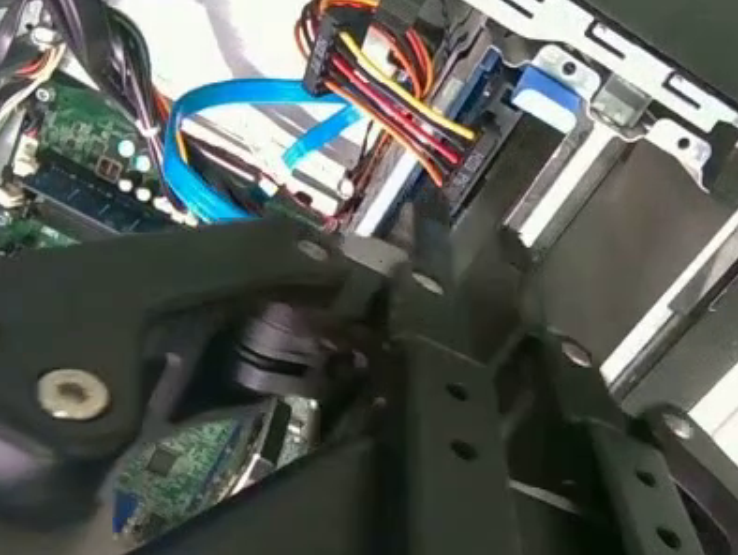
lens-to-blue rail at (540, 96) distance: 17.9 cm
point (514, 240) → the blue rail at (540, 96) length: 4.6 cm
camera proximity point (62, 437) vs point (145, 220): point (62, 437)
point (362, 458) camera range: 8.3 cm
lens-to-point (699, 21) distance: 15.8 cm
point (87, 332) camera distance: 7.7 cm
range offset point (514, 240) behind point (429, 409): 6.9 cm
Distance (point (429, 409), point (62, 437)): 3.9 cm
